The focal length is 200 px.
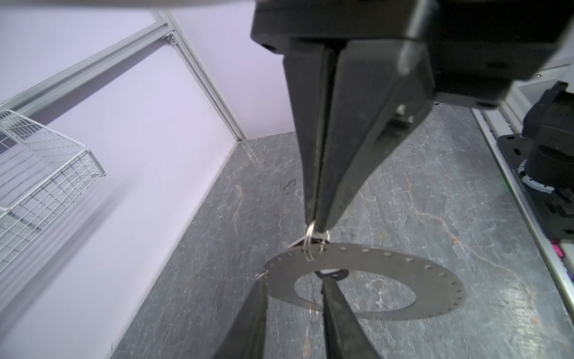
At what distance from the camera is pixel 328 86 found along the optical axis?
0.074 m

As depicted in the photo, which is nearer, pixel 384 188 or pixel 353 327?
pixel 353 327

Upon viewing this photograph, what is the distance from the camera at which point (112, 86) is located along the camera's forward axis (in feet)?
1.588

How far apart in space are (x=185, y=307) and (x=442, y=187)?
0.561m

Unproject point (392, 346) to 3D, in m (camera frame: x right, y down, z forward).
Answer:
(0.136, 0.209, 0.265)

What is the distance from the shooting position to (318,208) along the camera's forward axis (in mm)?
91

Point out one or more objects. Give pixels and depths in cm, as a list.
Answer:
- flat grey metal disc (434,273): 10.2 cm

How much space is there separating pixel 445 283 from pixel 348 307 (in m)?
0.067

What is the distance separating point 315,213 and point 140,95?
2.110 ft

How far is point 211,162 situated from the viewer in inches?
28.86

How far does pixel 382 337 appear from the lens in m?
0.276

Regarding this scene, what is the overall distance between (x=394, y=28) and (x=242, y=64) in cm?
68.5

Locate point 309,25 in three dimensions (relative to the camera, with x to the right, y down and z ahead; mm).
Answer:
(7, -48, 68)

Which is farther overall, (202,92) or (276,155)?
(202,92)

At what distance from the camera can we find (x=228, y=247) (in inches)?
18.98

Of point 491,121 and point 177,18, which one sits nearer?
point 491,121

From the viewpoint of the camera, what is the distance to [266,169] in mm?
626

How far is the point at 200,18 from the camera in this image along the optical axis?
0.578m
